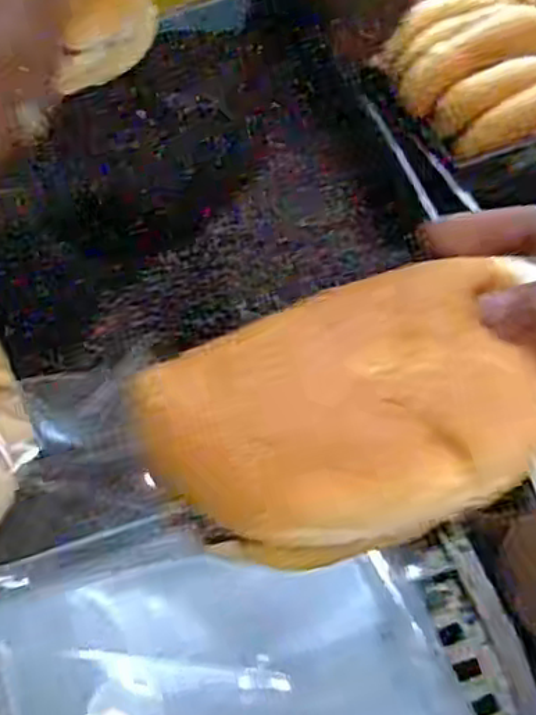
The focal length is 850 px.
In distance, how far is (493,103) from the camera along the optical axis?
814mm

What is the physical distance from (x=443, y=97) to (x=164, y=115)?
0.28 metres

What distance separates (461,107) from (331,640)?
51.8 centimetres

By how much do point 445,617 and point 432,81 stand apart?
1.573 ft

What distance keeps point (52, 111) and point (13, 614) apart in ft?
1.17

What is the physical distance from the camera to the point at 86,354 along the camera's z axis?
64.6 centimetres

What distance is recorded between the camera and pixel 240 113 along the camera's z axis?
2.316 ft

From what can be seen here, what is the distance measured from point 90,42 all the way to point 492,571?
0.45 metres

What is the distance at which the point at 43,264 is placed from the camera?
64.6 centimetres

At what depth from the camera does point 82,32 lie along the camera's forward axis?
593 millimetres

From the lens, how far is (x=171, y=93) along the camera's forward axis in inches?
26.80

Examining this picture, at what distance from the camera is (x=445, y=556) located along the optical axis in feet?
1.92

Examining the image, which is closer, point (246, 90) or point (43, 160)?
point (43, 160)

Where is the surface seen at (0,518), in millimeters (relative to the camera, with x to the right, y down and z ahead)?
(-159, 92, 515)

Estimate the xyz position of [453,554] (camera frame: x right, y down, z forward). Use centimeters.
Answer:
(11.6, 12.0, 58.5)

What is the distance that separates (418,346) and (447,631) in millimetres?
344

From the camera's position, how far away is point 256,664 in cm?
50.8

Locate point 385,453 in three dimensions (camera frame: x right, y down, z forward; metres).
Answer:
(0.034, 0.026, 0.262)

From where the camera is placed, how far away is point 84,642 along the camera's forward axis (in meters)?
0.50
